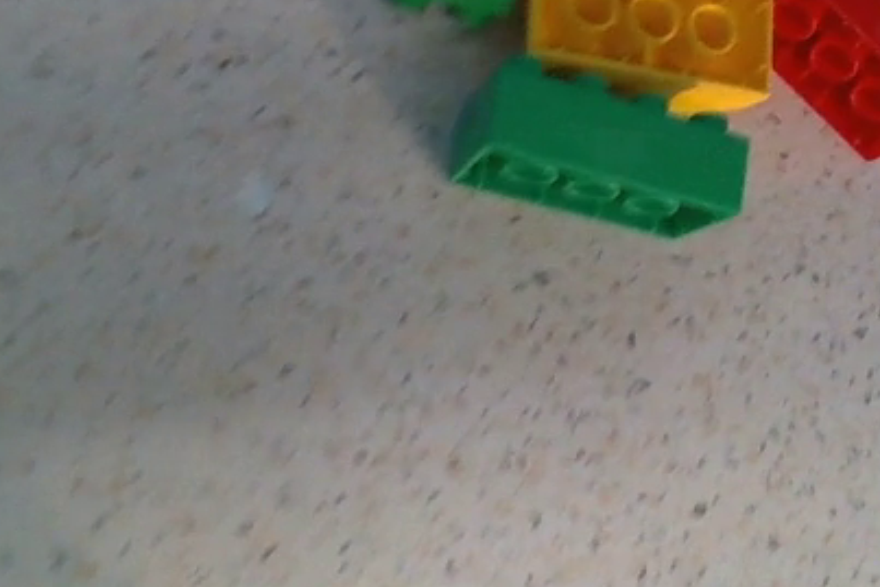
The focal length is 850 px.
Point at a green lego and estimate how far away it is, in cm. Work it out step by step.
Pixel: (544, 138)
Edge pixels: (462, 112), (743, 185)
Apparent span = sqrt((743 - 462)^2 + (185 - 112)^2) = 290 px
Physical span ≈ 6.8 cm
Depth = focal length * physical span / apparent span = 850 * 6.8 / 290 = 19.9 cm
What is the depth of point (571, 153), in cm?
18.6
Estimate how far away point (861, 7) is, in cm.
20.9
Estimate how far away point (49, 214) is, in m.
0.187
